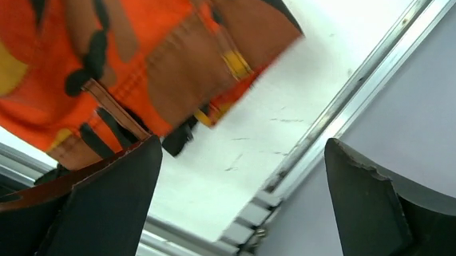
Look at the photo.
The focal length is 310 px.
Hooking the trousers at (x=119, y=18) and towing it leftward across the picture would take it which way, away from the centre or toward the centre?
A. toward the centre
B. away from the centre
B
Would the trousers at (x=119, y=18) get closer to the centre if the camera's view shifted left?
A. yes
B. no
A
